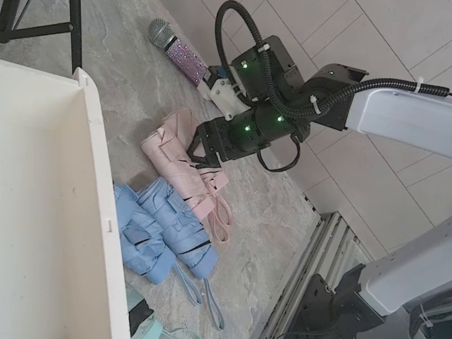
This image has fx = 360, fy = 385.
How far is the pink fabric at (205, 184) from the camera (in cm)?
63.2
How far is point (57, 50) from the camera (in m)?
0.581
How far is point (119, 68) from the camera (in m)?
0.653
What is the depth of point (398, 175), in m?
0.775
